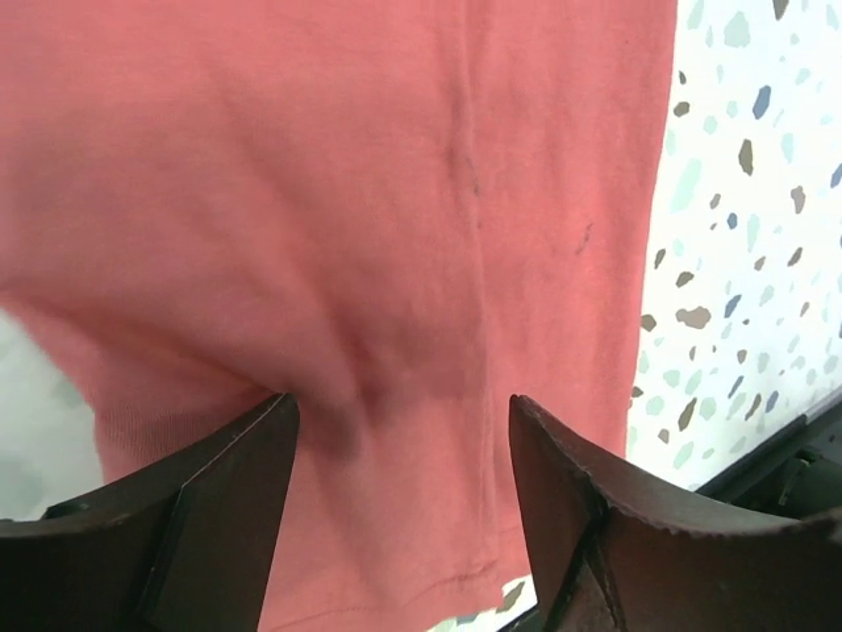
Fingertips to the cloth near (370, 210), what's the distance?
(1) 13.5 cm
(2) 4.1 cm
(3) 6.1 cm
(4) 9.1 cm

(3) 6.1 cm

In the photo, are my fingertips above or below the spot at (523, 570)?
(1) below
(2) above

(2) above

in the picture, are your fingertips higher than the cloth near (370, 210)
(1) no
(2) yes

(1) no

